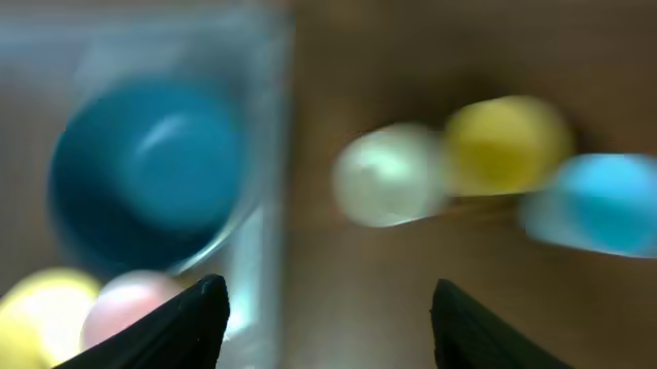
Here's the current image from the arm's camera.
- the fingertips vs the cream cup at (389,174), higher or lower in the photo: lower
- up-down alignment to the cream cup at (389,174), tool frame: down by 3.7 cm
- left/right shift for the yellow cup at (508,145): right by 14.8 cm
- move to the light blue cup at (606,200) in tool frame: right by 21.5 cm, then down by 4.6 cm, then forward by 15.5 cm
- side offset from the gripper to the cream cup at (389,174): right by 5.2 cm
